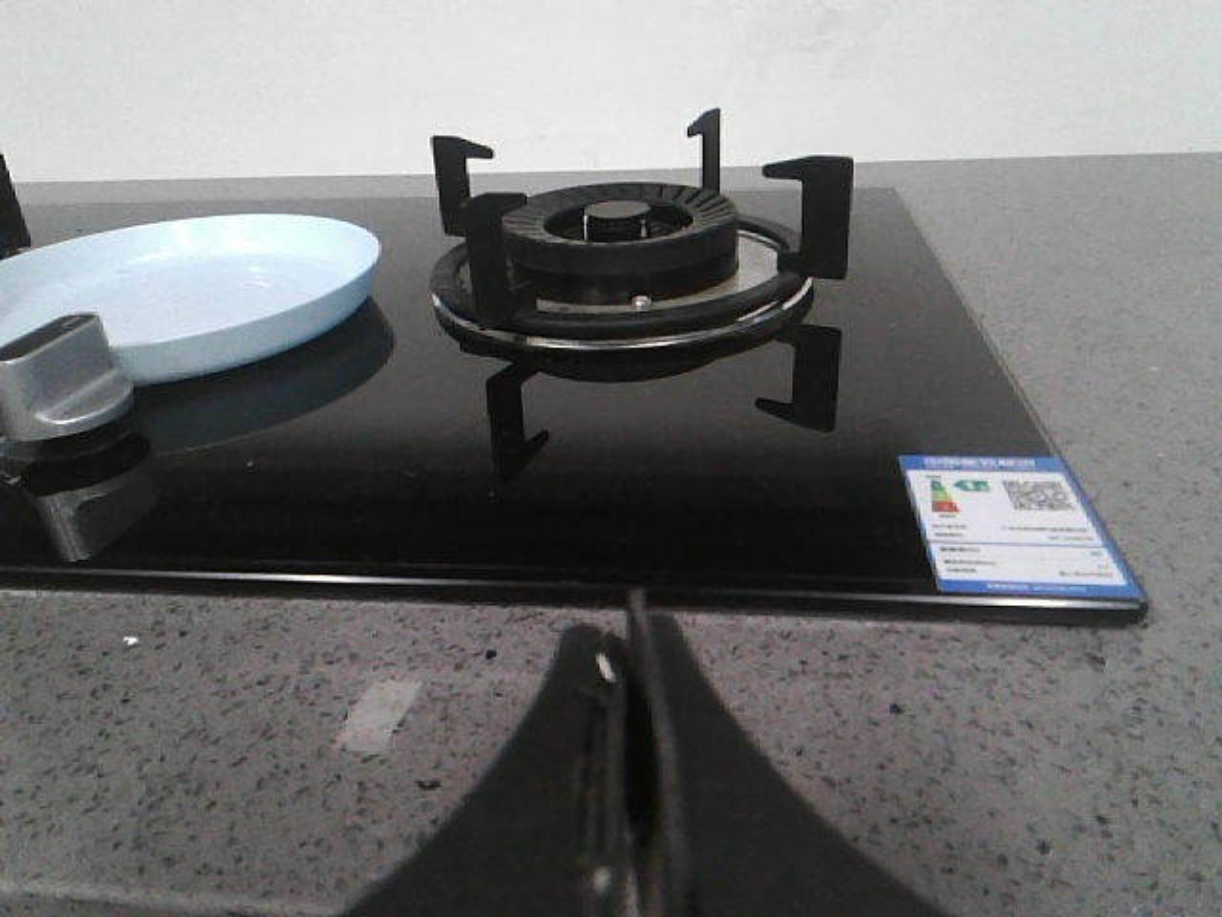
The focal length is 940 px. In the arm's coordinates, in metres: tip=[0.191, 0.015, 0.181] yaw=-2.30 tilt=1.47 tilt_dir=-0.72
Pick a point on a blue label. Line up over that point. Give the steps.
Blue label: at (1012, 520)
Going straight down, the gripper lands: below the image
Offset right in the image: about 0.101 m
Offset up in the image: about 0.127 m
Image right, in the arm's axes = (cos(yaw), sin(yaw)) = (cos(-2.30), sin(-2.30)) = (-0.666, -0.746)
Image up, in the arm's axes = (-sin(yaw), cos(yaw)) = (0.746, -0.666)
Move = offset right * image right + offset up * image up = 0.101 * (-0.666, -0.746) + 0.127 * (0.746, -0.666) = (0.027, -0.160) m
Goal = tip + move = (0.191, 0.015) + (0.027, -0.160) = (0.218, -0.145) m
Length of the move = sqrt(0.027^2 + (-0.160)^2) = 0.162 m
Already lined up (within 0.02 m)? 0.162 >= 0.02, so no
